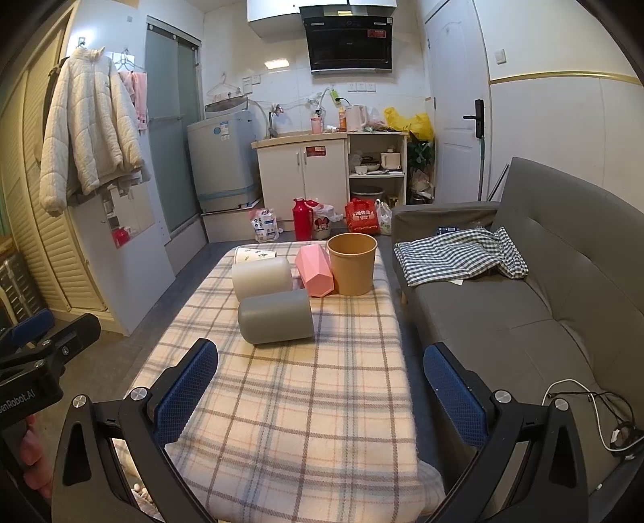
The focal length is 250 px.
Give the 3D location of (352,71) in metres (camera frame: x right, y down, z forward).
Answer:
(0.274, -1.787, 1.699)

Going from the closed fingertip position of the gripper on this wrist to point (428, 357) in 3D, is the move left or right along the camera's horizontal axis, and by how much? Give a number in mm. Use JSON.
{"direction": "right", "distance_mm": 47}

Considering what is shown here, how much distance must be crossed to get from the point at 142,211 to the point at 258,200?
1043 millimetres

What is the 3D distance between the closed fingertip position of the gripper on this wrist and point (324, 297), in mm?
320

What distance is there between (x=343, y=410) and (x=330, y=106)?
2.342m

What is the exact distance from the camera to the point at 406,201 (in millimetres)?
2116

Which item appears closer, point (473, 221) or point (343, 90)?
point (473, 221)

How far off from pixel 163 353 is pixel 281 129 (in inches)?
87.96

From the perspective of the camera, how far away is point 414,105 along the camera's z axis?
5.993ft

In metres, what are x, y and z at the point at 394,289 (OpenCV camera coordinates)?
(0.389, 0.104, 1.290)

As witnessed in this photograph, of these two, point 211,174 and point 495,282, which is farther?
point 211,174

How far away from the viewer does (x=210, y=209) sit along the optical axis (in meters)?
1.955

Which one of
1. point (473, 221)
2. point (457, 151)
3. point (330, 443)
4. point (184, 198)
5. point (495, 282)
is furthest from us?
point (184, 198)

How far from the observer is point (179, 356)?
33.3 cm

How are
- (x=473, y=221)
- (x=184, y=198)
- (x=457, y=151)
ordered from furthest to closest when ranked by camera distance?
1. (x=184, y=198)
2. (x=457, y=151)
3. (x=473, y=221)

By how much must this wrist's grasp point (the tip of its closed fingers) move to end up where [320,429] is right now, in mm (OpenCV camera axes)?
(-3, 142, 107)

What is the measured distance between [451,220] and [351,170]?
1.176m

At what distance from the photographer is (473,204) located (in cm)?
102.5

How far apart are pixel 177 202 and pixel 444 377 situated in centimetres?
206.6

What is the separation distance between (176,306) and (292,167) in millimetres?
1334

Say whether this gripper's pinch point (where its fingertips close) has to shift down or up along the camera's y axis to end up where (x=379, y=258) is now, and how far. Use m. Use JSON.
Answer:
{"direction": "up", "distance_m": 0.061}

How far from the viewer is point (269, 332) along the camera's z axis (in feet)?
1.089

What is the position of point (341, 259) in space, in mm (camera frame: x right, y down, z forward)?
(32, -16, 410)

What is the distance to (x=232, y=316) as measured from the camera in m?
0.419

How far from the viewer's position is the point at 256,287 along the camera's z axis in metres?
0.424

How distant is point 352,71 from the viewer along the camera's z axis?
171.0cm

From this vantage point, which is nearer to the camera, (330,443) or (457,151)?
(330,443)
